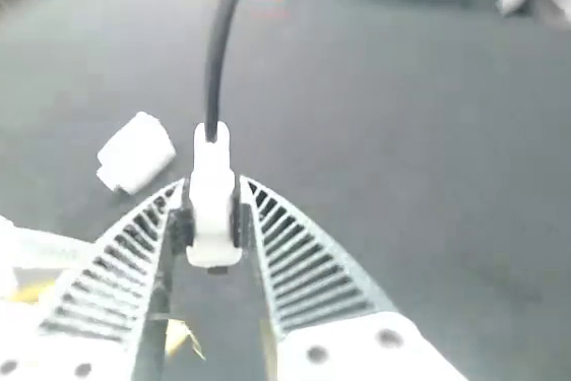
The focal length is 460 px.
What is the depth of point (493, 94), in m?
0.35
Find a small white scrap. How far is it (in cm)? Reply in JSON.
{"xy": [140, 149], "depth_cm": 33.6}
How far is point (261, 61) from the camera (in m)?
0.46
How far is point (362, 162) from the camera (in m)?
0.33
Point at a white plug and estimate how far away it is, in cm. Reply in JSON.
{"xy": [212, 250], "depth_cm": 12.6}
